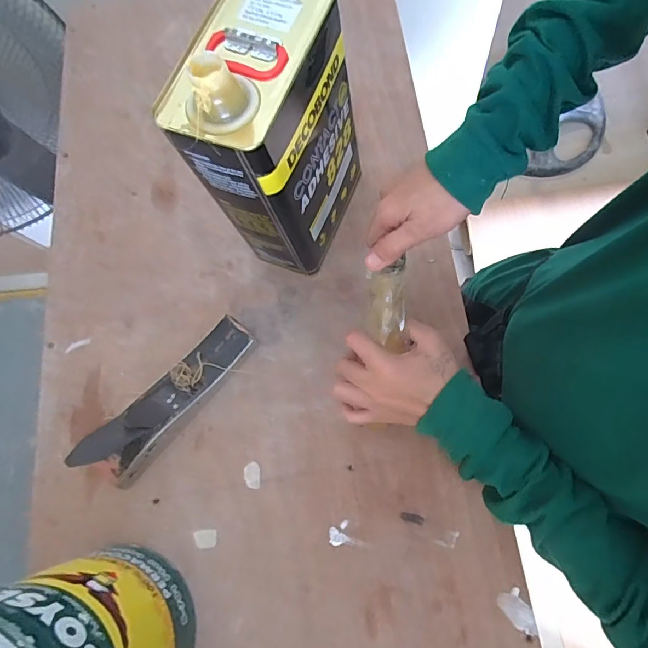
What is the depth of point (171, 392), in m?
0.427
